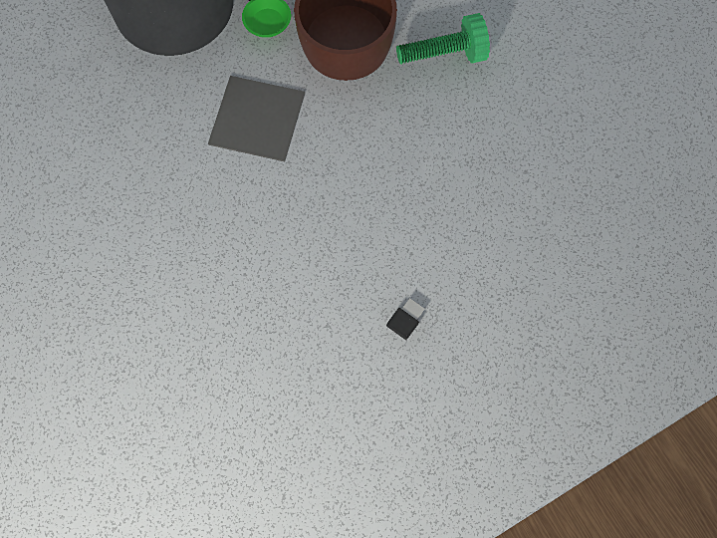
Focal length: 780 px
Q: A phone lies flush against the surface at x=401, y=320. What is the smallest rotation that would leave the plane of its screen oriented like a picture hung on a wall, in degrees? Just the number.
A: 90
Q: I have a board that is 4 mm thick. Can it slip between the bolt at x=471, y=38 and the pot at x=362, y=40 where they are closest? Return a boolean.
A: true
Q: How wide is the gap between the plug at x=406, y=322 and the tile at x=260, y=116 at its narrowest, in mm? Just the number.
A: 190
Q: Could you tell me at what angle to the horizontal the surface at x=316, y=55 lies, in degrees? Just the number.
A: 87
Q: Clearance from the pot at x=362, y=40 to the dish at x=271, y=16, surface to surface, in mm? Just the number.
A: 13
